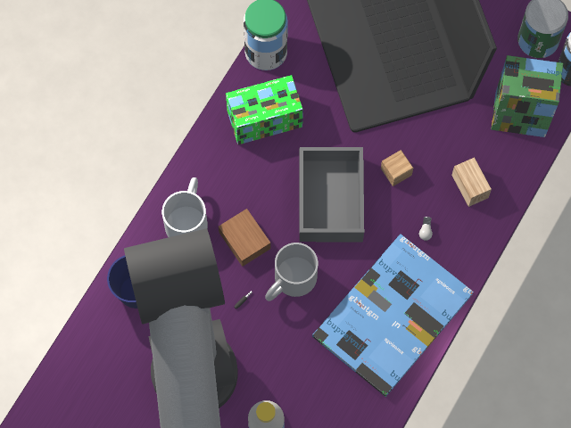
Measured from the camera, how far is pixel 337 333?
2.844 meters

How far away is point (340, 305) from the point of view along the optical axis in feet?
9.382

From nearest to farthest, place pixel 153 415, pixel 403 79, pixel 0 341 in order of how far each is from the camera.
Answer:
pixel 153 415 < pixel 403 79 < pixel 0 341

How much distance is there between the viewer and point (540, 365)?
381.3 centimetres

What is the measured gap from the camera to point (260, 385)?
283.2cm

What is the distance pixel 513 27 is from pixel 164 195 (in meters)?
0.695

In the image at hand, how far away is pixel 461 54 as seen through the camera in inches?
116.72

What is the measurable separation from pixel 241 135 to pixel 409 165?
29.3 centimetres

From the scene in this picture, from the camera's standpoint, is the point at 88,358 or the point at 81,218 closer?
the point at 88,358

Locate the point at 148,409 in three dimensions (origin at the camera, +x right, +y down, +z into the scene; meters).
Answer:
(-0.227, 0.324, 2.818)

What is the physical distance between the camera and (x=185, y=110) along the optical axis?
4.011 m

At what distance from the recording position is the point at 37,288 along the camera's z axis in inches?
152.27

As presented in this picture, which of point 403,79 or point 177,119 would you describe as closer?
point 403,79

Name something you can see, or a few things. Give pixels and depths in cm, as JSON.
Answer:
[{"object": "mug", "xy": [293, 271], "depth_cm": 289.2}, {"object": "book", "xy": [393, 315], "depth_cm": 285.4}]

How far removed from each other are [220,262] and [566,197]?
4.249 feet

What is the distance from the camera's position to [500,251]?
2909 mm

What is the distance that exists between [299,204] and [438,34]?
0.406m

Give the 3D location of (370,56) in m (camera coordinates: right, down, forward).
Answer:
(0.151, -0.279, 3.013)
